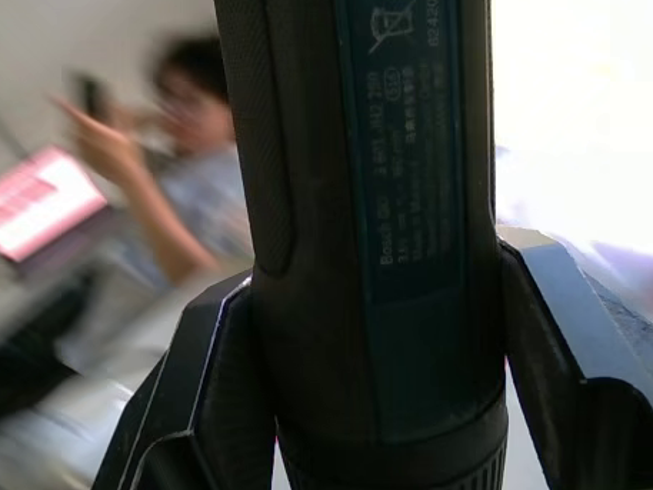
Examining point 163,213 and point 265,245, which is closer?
point 265,245

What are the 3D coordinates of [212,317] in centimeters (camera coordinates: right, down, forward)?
(-1.5, 1.0, 7.5)

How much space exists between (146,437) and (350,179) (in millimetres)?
36

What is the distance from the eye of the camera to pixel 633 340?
62 mm

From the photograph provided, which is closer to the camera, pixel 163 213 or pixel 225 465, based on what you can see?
pixel 225 465

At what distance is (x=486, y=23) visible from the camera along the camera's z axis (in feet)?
0.210

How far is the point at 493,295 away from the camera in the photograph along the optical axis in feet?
0.247

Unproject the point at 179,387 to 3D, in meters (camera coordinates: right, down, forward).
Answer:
(-0.017, 0.017, 0.066)

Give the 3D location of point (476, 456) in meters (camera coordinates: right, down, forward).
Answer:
(0.022, 0.031, 0.081)

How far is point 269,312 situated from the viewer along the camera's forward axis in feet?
0.250

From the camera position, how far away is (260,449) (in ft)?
0.254

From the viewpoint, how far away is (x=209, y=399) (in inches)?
2.52

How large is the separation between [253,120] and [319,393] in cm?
3.7

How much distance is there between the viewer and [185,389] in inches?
2.57

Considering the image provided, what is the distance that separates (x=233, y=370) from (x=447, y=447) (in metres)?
0.032

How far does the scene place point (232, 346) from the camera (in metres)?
0.073

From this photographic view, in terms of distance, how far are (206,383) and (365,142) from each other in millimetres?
33

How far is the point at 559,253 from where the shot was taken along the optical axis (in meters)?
0.075

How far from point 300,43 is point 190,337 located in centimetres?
3.9

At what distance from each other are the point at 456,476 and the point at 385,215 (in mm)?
42
